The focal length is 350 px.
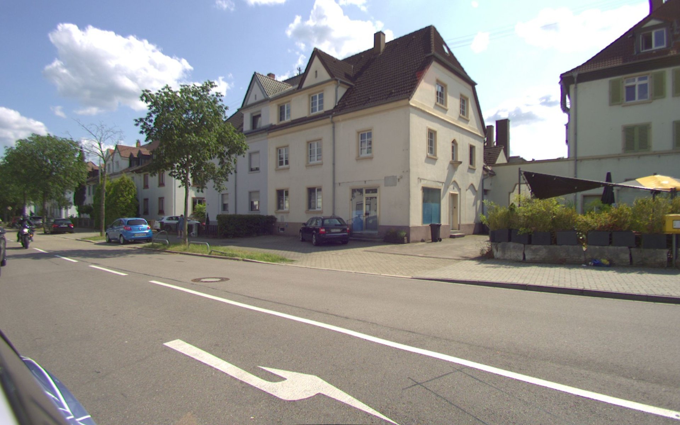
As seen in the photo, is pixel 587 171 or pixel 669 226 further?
pixel 587 171

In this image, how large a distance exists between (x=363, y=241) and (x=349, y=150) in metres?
5.47

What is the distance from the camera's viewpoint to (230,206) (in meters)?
29.5

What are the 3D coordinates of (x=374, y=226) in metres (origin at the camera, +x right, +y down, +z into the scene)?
(2.23, 0.82, 19.58)

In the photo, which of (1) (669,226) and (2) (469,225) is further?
(2) (469,225)

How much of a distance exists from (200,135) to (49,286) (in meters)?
9.58

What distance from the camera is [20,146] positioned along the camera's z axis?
3861cm

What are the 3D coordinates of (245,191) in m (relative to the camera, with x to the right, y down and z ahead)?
(-7.01, -1.50, 27.91)

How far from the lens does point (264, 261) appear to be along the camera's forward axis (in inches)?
504

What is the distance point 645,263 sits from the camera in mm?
9644

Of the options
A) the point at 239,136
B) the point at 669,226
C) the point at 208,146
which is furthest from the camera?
the point at 239,136

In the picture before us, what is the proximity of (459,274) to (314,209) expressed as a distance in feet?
48.0

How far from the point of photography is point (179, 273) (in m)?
9.42

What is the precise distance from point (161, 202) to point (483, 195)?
3353 cm

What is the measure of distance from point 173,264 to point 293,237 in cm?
1218

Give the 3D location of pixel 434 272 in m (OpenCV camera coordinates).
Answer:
(2.82, 1.67, 9.97)

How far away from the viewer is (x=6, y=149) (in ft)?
125

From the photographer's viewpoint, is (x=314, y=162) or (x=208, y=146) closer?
(x=208, y=146)

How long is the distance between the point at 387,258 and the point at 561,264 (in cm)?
542

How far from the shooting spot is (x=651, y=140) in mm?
21144

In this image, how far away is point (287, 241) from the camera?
68.4 feet

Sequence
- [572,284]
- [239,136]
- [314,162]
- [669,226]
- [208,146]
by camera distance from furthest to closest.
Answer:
1. [314,162]
2. [239,136]
3. [208,146]
4. [669,226]
5. [572,284]

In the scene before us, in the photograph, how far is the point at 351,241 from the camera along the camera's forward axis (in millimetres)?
19248
